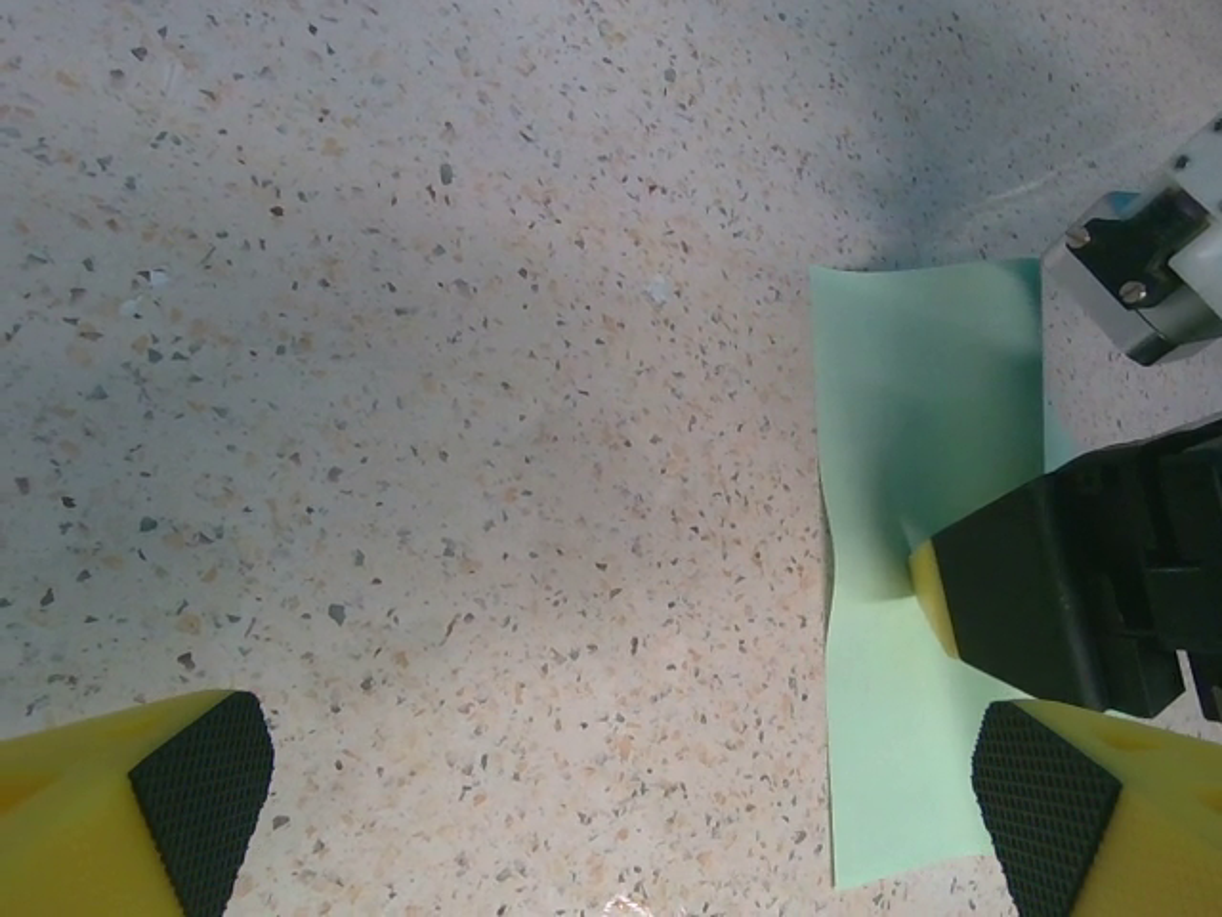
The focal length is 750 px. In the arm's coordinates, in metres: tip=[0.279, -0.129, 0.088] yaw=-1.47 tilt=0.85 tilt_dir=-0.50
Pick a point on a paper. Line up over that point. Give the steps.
Paper: pixel (927, 442)
Spot straight below the gripper: (421, 676)
Offset right in the image ≈ 0.175 m
Offset up in the image ≈ 0.072 m
Image right, in the arm's axes = (cos(yaw), sin(yaw)) = (cos(-1.47), sin(-1.47)) = (0.101, -0.995)
Image up, in the arm's axes = (-sin(yaw), cos(yaw)) = (0.995, 0.101)
Move = offset right · image right + offset up · image up = 0.175 · (0.101, -0.995) + 0.072 · (0.995, 0.101) = (0.089, -0.167) m
New position = tip + move = (0.279, -0.129) + (0.089, -0.167) = (0.368, -0.296) m
Distance to move = √(0.089² + (-0.167)²) = 0.189 m
Lined up to begin with (within 0.02 m)? 0.189 ≥ 0.02, so no
